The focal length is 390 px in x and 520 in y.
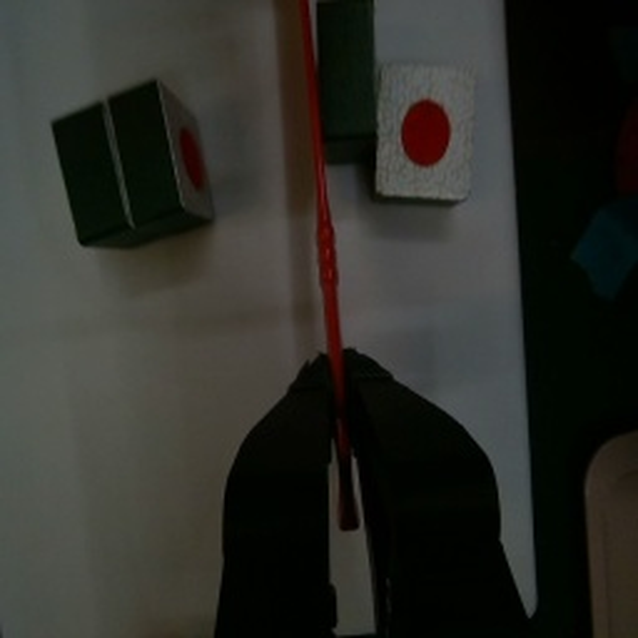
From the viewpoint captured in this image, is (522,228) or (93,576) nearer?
(522,228)

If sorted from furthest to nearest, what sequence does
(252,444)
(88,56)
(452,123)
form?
(88,56), (452,123), (252,444)

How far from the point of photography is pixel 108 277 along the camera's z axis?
0.166 meters

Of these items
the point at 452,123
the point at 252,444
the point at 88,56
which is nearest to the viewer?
the point at 252,444

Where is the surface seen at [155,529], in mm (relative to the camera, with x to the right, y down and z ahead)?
(-75, 71, 174)

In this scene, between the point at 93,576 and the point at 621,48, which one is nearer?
the point at 621,48

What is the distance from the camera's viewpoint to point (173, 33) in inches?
6.14

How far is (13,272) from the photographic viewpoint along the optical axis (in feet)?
0.553

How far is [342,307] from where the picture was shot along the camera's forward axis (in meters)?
0.161

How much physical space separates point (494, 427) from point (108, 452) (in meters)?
0.168

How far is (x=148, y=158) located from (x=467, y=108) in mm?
109

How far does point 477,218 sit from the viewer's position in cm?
15.5

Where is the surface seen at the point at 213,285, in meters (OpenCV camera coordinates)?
(-0.045, -0.011, 0.163)

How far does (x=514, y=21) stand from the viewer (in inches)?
5.83

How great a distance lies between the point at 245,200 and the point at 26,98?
3.87 inches

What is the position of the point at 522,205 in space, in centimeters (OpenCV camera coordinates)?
(8.0, -3.4, 15.4)

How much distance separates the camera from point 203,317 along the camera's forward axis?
16.5cm

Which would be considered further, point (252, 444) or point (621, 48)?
point (621, 48)

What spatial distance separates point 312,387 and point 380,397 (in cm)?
1.9

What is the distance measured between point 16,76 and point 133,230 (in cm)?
8.7

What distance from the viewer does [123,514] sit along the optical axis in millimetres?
175

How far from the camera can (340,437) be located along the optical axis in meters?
0.113
